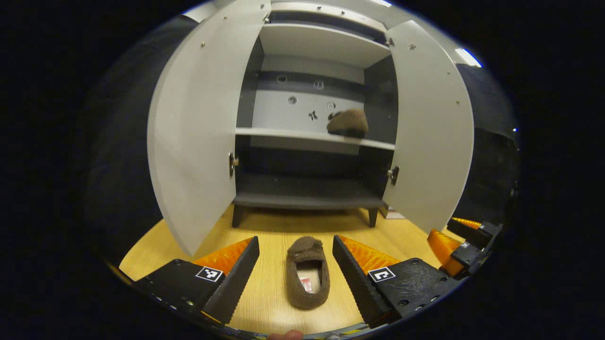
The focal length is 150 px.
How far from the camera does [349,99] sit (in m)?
0.597

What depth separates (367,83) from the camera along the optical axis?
538 millimetres

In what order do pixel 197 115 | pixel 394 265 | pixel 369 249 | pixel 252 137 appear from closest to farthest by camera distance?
pixel 394 265
pixel 369 249
pixel 197 115
pixel 252 137

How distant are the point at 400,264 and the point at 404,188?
33.8 centimetres

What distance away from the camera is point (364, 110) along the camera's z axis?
0.596 metres

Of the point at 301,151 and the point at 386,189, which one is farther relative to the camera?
the point at 301,151

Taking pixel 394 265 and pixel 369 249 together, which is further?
pixel 369 249

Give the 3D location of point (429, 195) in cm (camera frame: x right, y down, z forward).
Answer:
(28.6, 6.0, 24.4)

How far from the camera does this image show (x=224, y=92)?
24.3 cm

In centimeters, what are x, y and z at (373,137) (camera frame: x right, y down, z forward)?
(28.1, -15.5, 53.1)

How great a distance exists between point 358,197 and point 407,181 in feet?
0.538

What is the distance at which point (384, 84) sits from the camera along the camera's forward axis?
0.417 m

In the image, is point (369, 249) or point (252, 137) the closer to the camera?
point (369, 249)

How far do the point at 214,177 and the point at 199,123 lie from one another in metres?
0.124

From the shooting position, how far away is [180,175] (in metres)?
0.155

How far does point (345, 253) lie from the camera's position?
105 millimetres

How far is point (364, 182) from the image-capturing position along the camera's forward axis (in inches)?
22.15

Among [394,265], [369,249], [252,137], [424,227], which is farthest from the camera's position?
[252,137]

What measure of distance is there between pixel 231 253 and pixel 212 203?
0.189 metres

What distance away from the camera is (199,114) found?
0.584ft

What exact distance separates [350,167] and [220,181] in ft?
1.846

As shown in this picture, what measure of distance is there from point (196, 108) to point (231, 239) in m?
0.358

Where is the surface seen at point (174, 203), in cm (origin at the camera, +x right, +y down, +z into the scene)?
(-16.2, 4.6, 13.8)
